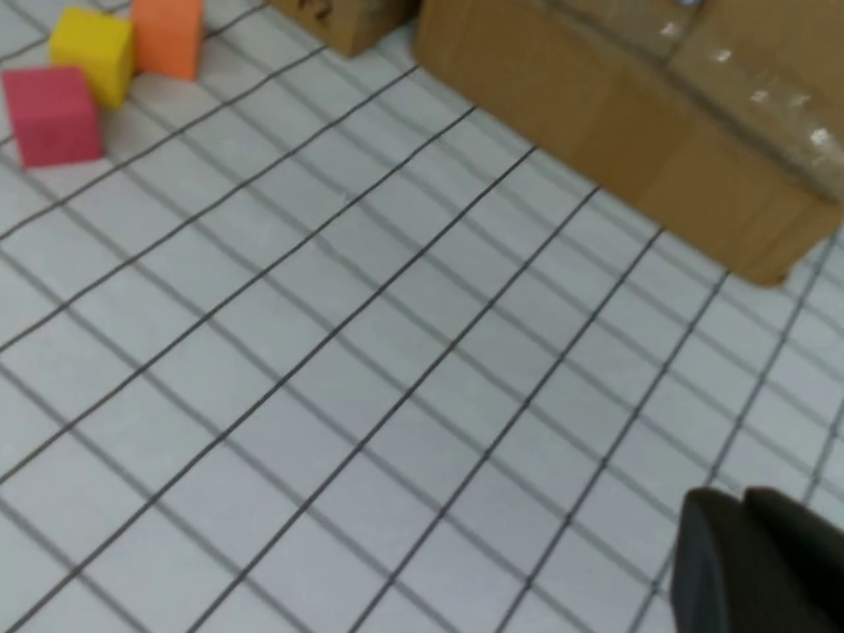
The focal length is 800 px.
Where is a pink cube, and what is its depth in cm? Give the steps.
Pixel: (48, 99)
Endpoints: (46, 69), (58, 164)
Apparent size = √((58 − 46)² + (164 − 69)²) = 96 px
True size ≈ 4.5 cm
Distance from the camera = focal length × true size / apparent size = 800 × 4.5 / 96 = 37.5 cm
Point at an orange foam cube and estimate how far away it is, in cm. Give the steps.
Pixel: (168, 25)
Endpoints: (135, 40), (201, 40)
Apparent size = 201 − 135 = 66 px
True size ≈ 3.5 cm
Distance from the camera = focal length × true size / apparent size = 800 × 3.5 / 66 = 42.4 cm
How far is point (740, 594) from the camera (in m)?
0.09
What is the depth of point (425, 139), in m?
0.49
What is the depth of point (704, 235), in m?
0.49
